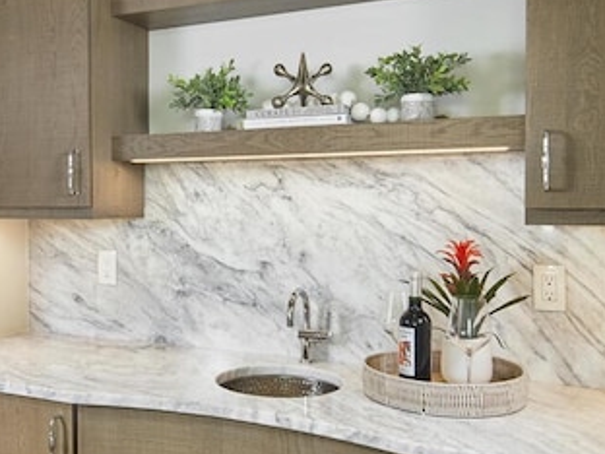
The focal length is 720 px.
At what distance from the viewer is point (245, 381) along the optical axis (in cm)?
210

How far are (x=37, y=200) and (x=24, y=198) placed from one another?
2.2 inches

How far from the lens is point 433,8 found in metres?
2.15

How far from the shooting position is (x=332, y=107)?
203 cm

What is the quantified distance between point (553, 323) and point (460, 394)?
20.3 inches

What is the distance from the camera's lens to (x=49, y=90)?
86.2 inches

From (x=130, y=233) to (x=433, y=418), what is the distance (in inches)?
51.4

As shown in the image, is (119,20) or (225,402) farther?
(119,20)

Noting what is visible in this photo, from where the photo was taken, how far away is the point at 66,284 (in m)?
2.57

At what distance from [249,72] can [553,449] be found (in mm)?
1445

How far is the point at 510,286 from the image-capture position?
2.05m

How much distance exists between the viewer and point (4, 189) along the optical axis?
2252 mm

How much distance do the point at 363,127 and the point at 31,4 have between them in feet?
3.68

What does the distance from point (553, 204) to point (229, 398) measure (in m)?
0.86

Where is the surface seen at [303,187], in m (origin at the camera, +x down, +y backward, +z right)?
(-0.12, -2.27, 0.00)

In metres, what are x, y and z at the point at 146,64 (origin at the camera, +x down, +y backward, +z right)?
(-0.55, -2.46, -0.54)

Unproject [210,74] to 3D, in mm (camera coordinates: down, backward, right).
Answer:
(-458, -2218, -284)

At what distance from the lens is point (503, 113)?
6.79 ft

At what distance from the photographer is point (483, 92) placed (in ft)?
6.87

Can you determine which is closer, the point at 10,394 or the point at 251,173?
the point at 10,394

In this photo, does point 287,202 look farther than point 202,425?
Yes
